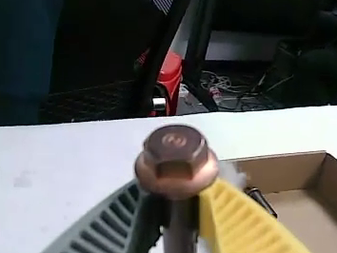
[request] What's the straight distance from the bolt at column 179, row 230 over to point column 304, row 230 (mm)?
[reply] 355 mm
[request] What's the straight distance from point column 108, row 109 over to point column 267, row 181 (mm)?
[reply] 371 mm
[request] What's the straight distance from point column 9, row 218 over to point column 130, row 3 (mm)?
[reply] 356 mm
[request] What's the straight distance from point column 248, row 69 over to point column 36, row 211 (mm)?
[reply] 2244 mm
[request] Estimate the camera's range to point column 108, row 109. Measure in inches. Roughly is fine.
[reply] 29 in
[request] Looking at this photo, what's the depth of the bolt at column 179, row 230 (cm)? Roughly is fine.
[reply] 11 cm
